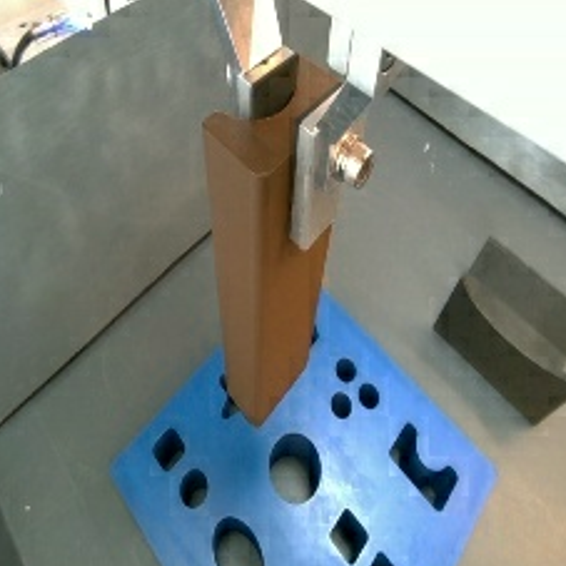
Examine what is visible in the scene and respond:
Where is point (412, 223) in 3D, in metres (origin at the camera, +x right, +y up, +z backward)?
(0.166, 0.058, -0.511)

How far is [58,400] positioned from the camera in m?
0.38

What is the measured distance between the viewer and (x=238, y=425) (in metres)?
0.33

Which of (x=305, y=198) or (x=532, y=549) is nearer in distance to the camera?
(x=305, y=198)

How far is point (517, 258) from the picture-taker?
44.5 cm

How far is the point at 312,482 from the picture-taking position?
35.4 centimetres

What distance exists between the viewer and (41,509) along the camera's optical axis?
0.34 meters

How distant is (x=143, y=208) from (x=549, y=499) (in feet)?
1.44

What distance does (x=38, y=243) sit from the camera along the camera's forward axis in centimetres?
31.8

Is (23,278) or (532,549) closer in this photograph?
(23,278)

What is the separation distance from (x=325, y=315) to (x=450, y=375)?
0.15 meters

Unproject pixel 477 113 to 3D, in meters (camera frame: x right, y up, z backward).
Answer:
(0.278, 0.183, -0.570)

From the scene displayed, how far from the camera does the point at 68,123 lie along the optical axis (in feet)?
0.96

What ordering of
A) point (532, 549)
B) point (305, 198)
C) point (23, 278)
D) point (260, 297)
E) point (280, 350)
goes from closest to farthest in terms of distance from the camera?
point (305, 198)
point (260, 297)
point (280, 350)
point (23, 278)
point (532, 549)

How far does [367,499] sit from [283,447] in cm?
7.8

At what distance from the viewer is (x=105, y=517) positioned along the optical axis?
0.34 meters

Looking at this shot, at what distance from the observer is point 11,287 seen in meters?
0.32

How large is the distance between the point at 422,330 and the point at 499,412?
9.5 centimetres

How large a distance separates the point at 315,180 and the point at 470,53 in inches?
2.52

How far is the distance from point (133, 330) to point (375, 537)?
28.4cm

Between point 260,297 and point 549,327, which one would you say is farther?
point 549,327

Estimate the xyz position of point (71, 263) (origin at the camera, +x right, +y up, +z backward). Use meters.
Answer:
(-0.198, 0.014, -0.352)

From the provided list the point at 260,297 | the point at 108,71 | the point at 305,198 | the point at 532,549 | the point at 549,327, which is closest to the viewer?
the point at 305,198
